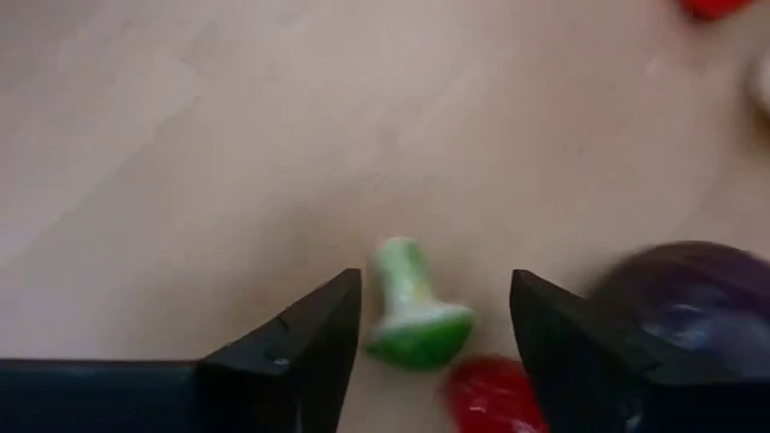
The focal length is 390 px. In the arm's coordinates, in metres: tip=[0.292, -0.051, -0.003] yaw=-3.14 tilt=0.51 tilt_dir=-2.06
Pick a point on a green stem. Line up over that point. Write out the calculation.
Green stem: at (409, 300)
Where the gripper would land: (424, 288)
Gap right in the picture ≈ -0.007 m
Gap up in the picture ≈ -0.002 m
Picture right, in the arm's axes = (cos(yaw), sin(yaw)) = (cos(-3.14), sin(-3.14)) = (-1.000, -0.002)
Picture up, in the arm's axes = (-sin(yaw), cos(yaw)) = (0.002, -1.000)
Move = gap right * picture right + gap up * picture up = -0.007 * (-1.000, -0.002) + (-0.002) * (0.002, -1.000) = (0.007, 0.002) m
Target = tip + move = (0.292, -0.051) + (0.007, 0.002) = (0.299, -0.049) m
Length of the move = sqrt(0.007^2 + 0.002^2) = 0.007 m
Lined up before the move (within 0.02 m)? 0.007 < 0.02, so yes
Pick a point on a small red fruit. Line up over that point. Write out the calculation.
Small red fruit: at (493, 397)
Where the gripper would land: (424, 288)
Gap right in the picture ≈ 0.016 m
Gap up in the picture ≈ -0.028 m
Picture right, in the arm's axes = (cos(yaw), sin(yaw)) = (cos(-3.14), sin(-3.14)) = (-1.000, -0.002)
Picture up, in the arm's axes = (-sin(yaw), cos(yaw)) = (0.002, -1.000)
Move = gap right * picture right + gap up * picture up = 0.016 * (-1.000, -0.002) + (-0.028) * (0.002, -1.000) = (-0.016, 0.028) m
Target = tip + move = (0.292, -0.051) + (-0.016, 0.028) = (0.276, -0.023) m
Length of the move = sqrt((-0.016)^2 + 0.028^2) = 0.032 m
Lined up before the move (within 0.02 m)? 0.032 >= 0.02, so no
